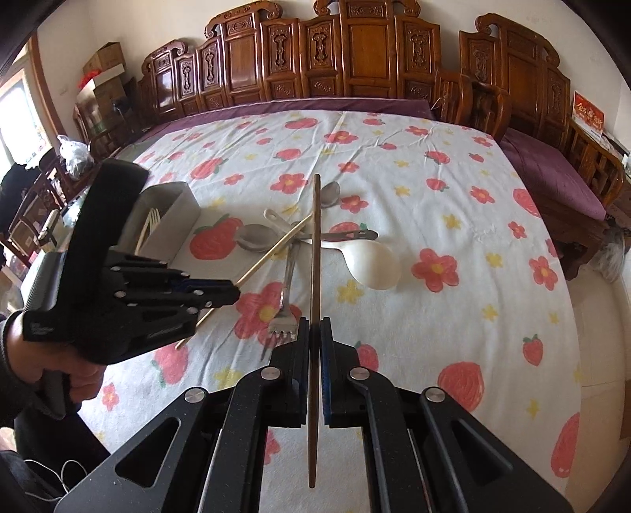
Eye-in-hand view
- is the surface at (382, 153) further away than 800 mm from cam
- No
- Need depth of the surface at (220, 201) from the camera. Use mm.
- Approx. 353 mm
- Which has the larger depth value, the surface at (383, 356) or the surface at (387, 196)?
- The surface at (387, 196)
- Need to know if the surface at (321, 465) is further from the camera than the surface at (373, 228).
- No
- How far does the camera sit from the surface at (511, 269), in mm?
- Approx. 221 mm
